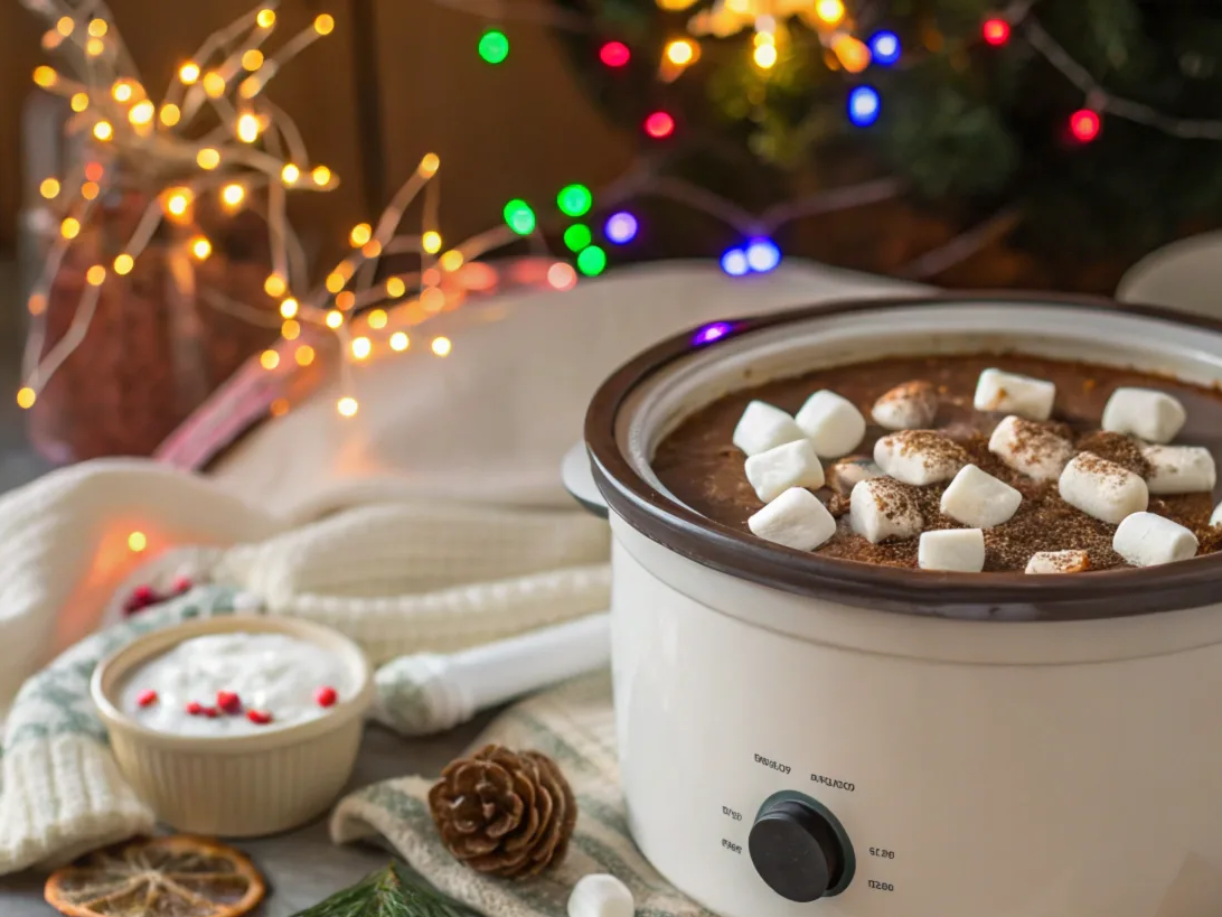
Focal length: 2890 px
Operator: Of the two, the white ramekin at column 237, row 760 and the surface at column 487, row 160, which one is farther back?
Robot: The surface at column 487, row 160
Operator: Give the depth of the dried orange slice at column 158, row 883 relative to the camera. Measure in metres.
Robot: 1.007 m
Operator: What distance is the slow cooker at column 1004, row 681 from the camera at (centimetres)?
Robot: 88.5 cm
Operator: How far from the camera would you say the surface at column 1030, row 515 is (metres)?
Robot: 0.959 m
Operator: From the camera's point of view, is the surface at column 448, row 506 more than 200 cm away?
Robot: Nope
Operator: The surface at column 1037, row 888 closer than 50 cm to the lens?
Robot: Nope
